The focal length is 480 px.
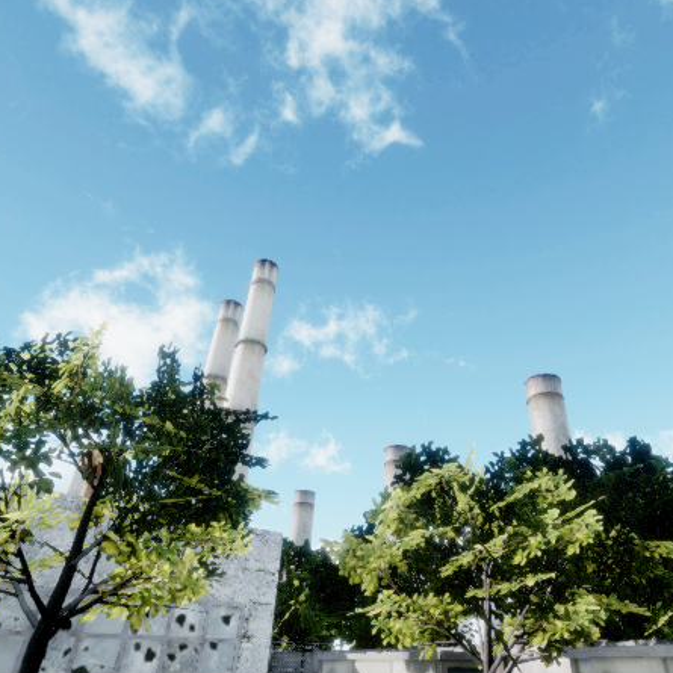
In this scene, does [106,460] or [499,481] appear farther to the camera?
[106,460]

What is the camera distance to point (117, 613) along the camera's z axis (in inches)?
458

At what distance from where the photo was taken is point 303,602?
28789 millimetres

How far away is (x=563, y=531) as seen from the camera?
9227 mm

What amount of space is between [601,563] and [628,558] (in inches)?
20.9

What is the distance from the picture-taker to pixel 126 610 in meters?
11.7

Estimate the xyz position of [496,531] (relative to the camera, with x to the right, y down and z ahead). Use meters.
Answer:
(3.32, 4.08, 9.31)

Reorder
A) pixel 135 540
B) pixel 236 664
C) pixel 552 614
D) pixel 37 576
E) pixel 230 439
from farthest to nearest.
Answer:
pixel 236 664, pixel 37 576, pixel 230 439, pixel 135 540, pixel 552 614

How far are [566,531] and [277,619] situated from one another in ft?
77.4

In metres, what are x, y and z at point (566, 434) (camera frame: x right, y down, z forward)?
(33.21, 14.54, 65.12)

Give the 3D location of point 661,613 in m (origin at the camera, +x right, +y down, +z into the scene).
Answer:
(9.14, 7.85, 11.95)

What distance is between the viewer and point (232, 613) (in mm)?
20843

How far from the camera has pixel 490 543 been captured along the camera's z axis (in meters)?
8.64

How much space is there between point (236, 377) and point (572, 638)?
30.4m

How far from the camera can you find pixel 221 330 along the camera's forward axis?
4604 cm

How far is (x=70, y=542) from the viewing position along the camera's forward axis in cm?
1619

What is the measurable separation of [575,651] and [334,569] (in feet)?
52.9

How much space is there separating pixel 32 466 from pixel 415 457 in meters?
7.82

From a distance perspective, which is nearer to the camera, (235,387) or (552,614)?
(552,614)

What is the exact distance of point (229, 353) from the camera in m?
45.1

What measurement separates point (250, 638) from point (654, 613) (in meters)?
13.8

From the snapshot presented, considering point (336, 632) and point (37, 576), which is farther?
point (336, 632)

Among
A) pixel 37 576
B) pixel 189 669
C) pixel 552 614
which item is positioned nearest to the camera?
pixel 552 614
